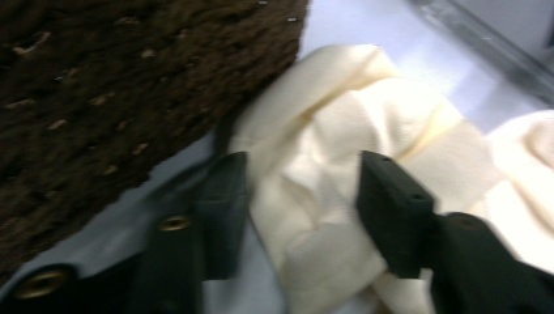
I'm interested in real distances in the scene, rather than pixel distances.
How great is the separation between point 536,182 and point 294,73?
11.1cm

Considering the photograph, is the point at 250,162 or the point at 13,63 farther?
the point at 250,162

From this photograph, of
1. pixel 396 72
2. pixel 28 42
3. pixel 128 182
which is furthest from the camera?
pixel 396 72

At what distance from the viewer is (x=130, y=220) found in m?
0.104

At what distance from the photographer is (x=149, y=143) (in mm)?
93

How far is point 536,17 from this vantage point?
5.85 inches

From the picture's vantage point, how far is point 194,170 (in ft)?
0.365

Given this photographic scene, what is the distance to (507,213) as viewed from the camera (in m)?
0.107

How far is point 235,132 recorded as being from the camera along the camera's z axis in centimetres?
10.3

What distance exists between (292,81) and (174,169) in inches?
2.23

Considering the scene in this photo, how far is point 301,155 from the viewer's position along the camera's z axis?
9.6 centimetres

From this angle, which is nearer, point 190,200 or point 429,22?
point 190,200

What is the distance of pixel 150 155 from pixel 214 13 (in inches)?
2.01

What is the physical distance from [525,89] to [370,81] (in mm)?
82

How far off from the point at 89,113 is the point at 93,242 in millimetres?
55

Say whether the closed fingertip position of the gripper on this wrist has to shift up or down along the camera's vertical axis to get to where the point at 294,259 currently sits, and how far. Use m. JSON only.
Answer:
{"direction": "down", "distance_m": 0.025}

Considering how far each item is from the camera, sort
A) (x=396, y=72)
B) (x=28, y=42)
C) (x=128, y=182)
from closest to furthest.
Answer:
(x=28, y=42) < (x=128, y=182) < (x=396, y=72)

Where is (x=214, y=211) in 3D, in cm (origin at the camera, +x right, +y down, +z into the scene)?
(-1.5, 1.3, 6.7)

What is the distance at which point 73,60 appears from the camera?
0.187ft

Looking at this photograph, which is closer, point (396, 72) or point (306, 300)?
point (306, 300)

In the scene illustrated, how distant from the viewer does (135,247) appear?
10.1 cm

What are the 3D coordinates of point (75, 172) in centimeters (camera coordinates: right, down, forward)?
(-5.7, 0.4, 7.9)

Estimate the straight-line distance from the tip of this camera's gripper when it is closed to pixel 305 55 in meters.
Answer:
0.056

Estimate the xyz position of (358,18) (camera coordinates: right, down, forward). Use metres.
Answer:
(0.041, -0.070, 0.143)

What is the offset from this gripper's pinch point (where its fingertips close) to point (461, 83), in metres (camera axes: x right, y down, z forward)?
(0.078, -0.043, 0.020)

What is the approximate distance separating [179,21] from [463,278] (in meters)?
0.080

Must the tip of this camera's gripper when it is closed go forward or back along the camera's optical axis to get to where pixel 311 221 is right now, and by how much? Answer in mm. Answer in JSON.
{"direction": "back", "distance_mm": 21}
